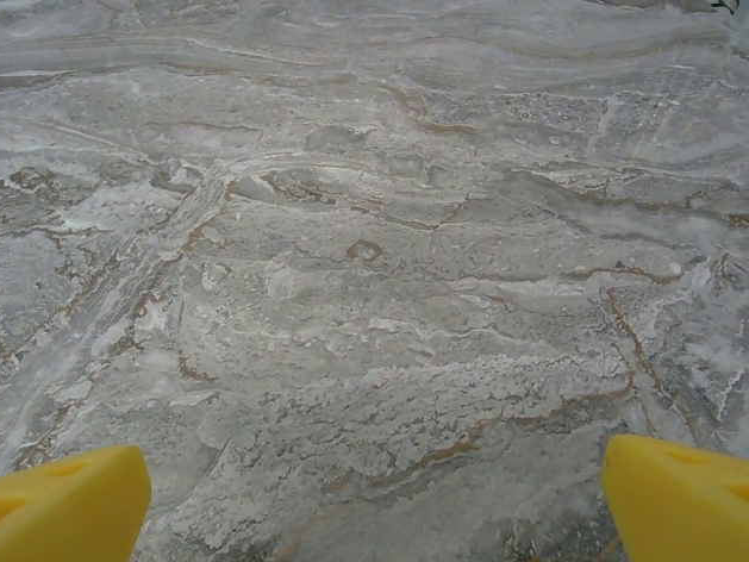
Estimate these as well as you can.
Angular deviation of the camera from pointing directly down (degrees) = 36
